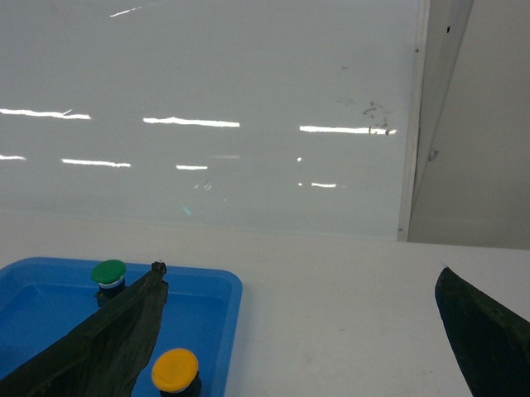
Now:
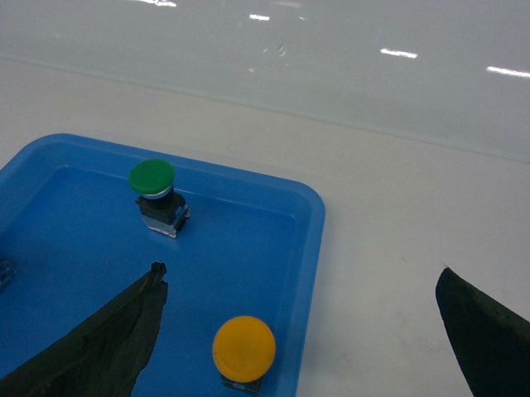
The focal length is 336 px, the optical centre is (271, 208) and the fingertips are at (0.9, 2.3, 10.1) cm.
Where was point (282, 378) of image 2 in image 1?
out of view
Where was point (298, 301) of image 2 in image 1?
[222, 350]
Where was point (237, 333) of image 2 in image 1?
[170, 359]
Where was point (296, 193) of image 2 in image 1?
[220, 277]
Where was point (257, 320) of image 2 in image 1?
[186, 350]
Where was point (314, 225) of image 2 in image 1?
[233, 296]
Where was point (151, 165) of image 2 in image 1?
[108, 263]
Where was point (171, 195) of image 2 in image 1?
[122, 285]
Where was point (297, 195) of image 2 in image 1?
[221, 279]
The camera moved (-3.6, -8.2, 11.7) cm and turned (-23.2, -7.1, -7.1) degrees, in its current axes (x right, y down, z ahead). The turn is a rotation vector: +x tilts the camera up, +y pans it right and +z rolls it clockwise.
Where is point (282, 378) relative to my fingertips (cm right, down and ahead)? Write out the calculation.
Same point in image 1: out of view, so can't triangulate
Estimated depth: about 23.5 cm
Right of the camera = (x - centre x) * depth / focal length = (282 - 271) * 23.5 / 336 = 0.8 cm
Down from the camera = (y - centre y) * depth / focal length = (378 - 208) * 23.5 / 336 = 11.9 cm
Offset = (right, down, depth) - fingertips = (0.8, 11.9, 23.5) - (0.9, 2.3, 10.1) = (-0.1, 9.6, 13.4) cm
Between the fingers? no
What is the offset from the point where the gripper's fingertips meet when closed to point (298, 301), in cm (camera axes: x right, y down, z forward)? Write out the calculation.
Same point in image 1: (222, 350)
Lens distortion: small
Corrected for the turn = (222, 350) rotated by (23.2, 7.1, 7.1) degrees = (259, 202)
Disparity in y = 202 - 301 = -99 px
Pixels from centre = 202 - 208 = -6 px
Depth = (focal length * move down - pixels from centre * move ahead) / disparity = (336 * (-8.2) - (-6) * 11.7) / (-99) = (-2755.2 - (-70.2)) / (-99) = -2685 / (-99) = 27.1 cm
Right of the camera = (x - centre x) * depth / focal length = (298 - 271) * 27.1 / 336 = 2.2 cm
Down from the camera = (y - centre y) * depth / focal length = (301 - 208) * 27.1 / 336 = 7.5 cm
Offset = (right, down, depth) - fingertips = (2.2, 7.5, 27.1) - (0.9, 2.3, 10.1) = (1.3, 5.2, 17.0) cm
Between the fingers? no
